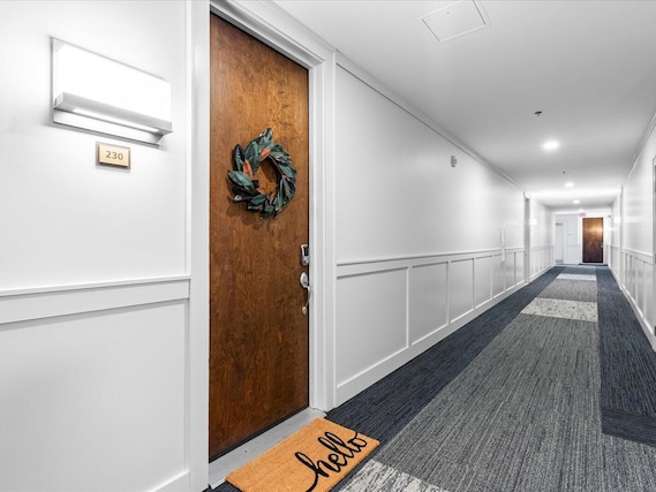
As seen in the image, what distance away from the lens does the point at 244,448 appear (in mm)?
1910

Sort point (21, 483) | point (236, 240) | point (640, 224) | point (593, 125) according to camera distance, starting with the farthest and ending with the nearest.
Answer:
1. point (640, 224)
2. point (593, 125)
3. point (236, 240)
4. point (21, 483)

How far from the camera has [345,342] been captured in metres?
2.51

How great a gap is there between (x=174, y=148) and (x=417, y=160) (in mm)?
2547

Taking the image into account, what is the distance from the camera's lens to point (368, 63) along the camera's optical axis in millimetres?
2593

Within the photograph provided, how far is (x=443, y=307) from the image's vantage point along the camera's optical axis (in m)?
4.00

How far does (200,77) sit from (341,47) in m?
1.16

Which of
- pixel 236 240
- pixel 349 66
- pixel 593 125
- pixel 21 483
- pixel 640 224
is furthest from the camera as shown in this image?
pixel 640 224

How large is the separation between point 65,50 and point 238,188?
87 centimetres

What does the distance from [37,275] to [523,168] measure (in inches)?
269

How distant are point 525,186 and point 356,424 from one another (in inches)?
304

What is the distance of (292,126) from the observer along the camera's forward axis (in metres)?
2.24

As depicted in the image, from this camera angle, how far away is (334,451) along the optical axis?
189 cm

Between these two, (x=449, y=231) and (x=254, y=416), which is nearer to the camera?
(x=254, y=416)

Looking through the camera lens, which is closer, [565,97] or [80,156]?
[80,156]

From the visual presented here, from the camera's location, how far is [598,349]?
141 inches

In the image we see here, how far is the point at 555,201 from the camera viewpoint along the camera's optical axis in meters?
11.1

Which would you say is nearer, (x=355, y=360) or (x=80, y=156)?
(x=80, y=156)

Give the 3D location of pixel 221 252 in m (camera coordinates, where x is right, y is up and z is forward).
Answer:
(-0.53, -0.04, 1.80)

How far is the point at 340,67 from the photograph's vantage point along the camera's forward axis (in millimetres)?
2474

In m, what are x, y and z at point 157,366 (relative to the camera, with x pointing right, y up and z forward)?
(-0.70, -0.49, 1.46)

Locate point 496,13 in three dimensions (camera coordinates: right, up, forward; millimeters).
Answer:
(937, 1295, 1968)

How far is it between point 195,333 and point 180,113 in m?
0.96
